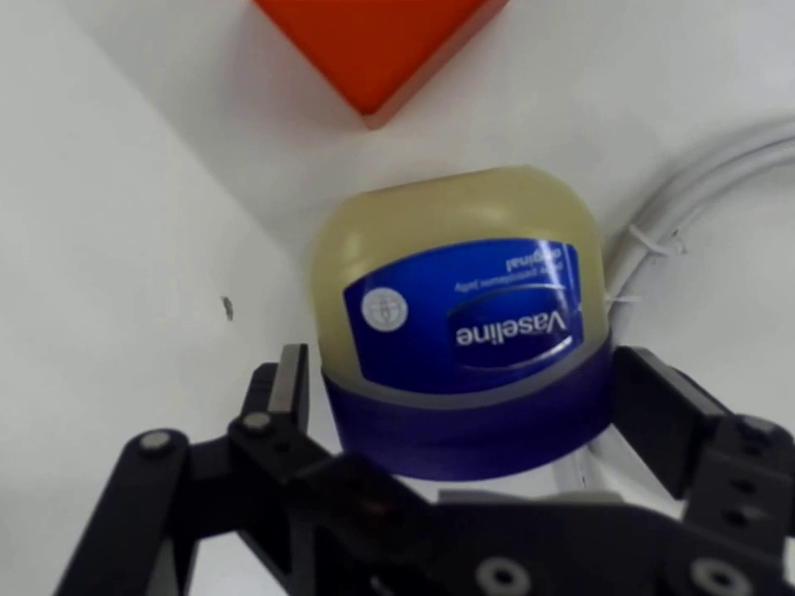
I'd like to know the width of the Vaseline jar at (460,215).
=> It's about 7.0 cm across.
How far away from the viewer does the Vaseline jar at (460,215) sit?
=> The camera is 12.6 cm from the Vaseline jar at (460,215).
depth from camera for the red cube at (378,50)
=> It's 10.6 cm away.
